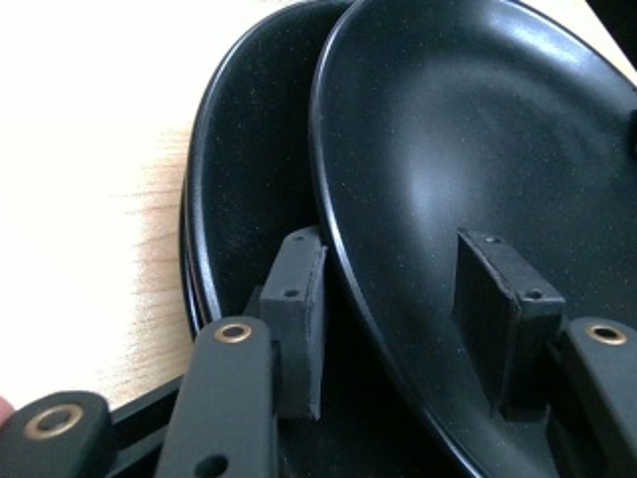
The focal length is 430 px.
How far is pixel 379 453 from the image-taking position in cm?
9.4

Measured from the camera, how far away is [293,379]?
75mm

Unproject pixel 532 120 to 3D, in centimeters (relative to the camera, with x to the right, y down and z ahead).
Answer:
(10.1, -5.6, 19.5)

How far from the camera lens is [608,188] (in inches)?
7.82

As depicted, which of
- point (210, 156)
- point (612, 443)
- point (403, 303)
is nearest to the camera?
point (612, 443)

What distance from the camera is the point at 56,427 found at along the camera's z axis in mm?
56

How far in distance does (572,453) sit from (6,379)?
4.35 inches

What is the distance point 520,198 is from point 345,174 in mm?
99

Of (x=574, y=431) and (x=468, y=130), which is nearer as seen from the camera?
(x=574, y=431)

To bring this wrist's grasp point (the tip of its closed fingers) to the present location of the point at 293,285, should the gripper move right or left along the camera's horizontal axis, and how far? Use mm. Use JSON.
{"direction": "left", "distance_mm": 23}

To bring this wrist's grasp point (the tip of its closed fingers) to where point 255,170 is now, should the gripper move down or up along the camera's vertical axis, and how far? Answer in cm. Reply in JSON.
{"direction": "up", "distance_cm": 2.5}

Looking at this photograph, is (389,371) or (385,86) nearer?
(389,371)

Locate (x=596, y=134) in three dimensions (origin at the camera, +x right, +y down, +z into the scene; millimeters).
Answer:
(136, -51, 200)

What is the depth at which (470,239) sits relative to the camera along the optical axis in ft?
0.31

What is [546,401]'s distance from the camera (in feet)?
0.24

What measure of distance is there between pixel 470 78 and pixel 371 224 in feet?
0.34

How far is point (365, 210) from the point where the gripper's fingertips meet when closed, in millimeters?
24

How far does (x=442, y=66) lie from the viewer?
0.601 feet

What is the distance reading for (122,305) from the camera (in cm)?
11.6

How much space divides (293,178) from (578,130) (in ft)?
0.51

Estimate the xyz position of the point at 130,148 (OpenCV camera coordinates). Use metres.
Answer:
(-0.057, -0.028, 0.136)

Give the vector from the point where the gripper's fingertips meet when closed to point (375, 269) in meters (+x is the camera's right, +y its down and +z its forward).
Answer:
(-0.004, 0.001, 0.005)

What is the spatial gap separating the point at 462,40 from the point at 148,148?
139 mm

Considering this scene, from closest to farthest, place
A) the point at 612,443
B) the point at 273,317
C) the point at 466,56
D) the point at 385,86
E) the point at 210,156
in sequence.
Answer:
the point at 612,443 < the point at 273,317 < the point at 210,156 < the point at 385,86 < the point at 466,56

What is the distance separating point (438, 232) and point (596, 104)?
122mm

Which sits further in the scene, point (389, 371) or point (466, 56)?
point (466, 56)

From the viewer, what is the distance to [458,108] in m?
0.18
